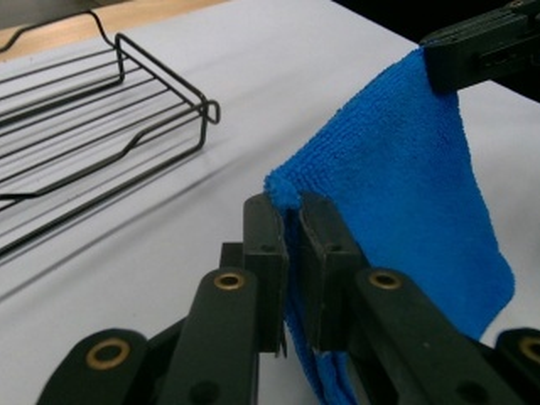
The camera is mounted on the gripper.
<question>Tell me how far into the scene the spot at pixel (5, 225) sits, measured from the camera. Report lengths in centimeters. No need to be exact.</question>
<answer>20 cm</answer>
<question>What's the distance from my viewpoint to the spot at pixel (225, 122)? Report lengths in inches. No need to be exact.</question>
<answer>12 in</answer>
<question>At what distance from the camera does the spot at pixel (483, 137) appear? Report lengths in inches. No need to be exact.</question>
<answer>14 in</answer>
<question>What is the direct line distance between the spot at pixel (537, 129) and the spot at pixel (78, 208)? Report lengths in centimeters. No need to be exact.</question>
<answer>42 cm</answer>
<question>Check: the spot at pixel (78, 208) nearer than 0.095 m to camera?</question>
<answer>no</answer>
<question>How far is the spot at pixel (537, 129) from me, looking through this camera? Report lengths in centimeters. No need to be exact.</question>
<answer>37 cm</answer>
